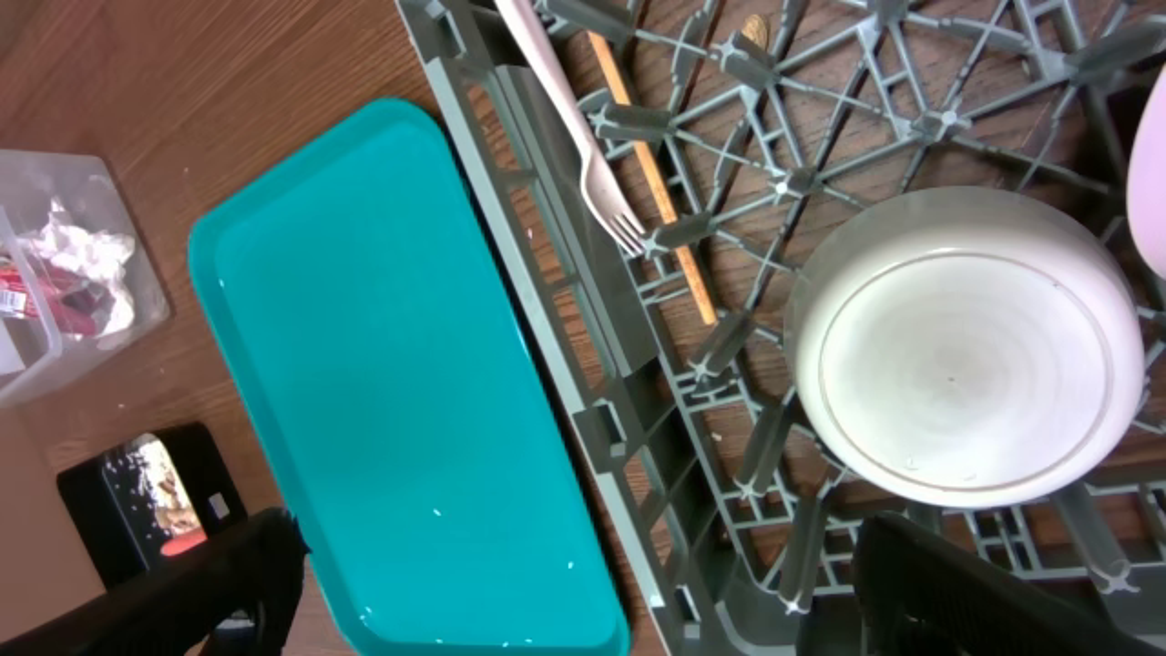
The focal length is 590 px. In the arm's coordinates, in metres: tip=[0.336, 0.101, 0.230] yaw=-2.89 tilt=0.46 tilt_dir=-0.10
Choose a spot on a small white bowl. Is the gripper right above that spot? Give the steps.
Small white bowl: pixel (966, 338)
Where the gripper would land: (777, 282)
Error right in the image ~ 0.069 m
Error up in the image ~ 0.005 m, after correcting for the viewing angle (in raw pixels, the point is below the landing spot)
Image right, in the arm's axes = (cos(yaw), sin(yaw)) = (cos(-2.89), sin(-2.89)) = (-0.969, -0.249)
Image up, in the arm's axes = (-sin(yaw), cos(yaw)) = (0.249, -0.969)
Move = error right * image right + error up * image up = 0.069 * (-0.969, -0.249) + 0.005 * (0.249, -0.969) = (-0.066, -0.022) m
New position = tip + move = (0.336, 0.101) + (-0.066, -0.022) = (0.270, 0.079) m
Distance to move = sqrt((-0.066)**2 + (-0.022)**2) = 0.070 m
Lined up (within 0.02 m)? 0.070 >= 0.02, so no
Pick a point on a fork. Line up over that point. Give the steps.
Fork: pixel (605, 199)
Where the gripper would land: (777, 282)
Error right in the image ~ -0.085 m
Error up in the image ~ 0.038 m
Image right, in the arm's axes = (cos(yaw), sin(yaw)) = (cos(-2.89), sin(-2.89)) = (-0.969, -0.249)
Image up, in the arm's axes = (-sin(yaw), cos(yaw)) = (0.249, -0.969)
Move = error right * image right + error up * image up = -0.085 * (-0.969, -0.249) + 0.038 * (0.249, -0.969) = (0.092, -0.016) m
New position = tip + move = (0.336, 0.101) + (0.092, -0.016) = (0.428, 0.085) m
Distance to move = sqrt(0.092**2 + (-0.016)**2) = 0.093 m
Already lined up (within 0.02 m)? 0.093 >= 0.02, so no
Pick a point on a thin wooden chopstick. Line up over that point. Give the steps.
Thin wooden chopstick: pixel (602, 46)
Where the gripper would land: (777, 282)
Error right in the image ~ -0.085 m
Error up in the image ~ 0.110 m
Image right, in the arm's axes = (cos(yaw), sin(yaw)) = (cos(-2.89), sin(-2.89)) = (-0.969, -0.249)
Image up, in the arm's axes = (-sin(yaw), cos(yaw)) = (0.249, -0.969)
Move = error right * image right + error up * image up = -0.085 * (-0.969, -0.249) + 0.110 * (0.249, -0.969) = (0.110, -0.085) m
New position = tip + move = (0.336, 0.101) + (0.110, -0.085) = (0.446, 0.016) m
Distance to move = sqrt(0.110**2 + (-0.085)**2) = 0.139 m
Already lined up (within 0.02 m)? 0.139 >= 0.02, so no
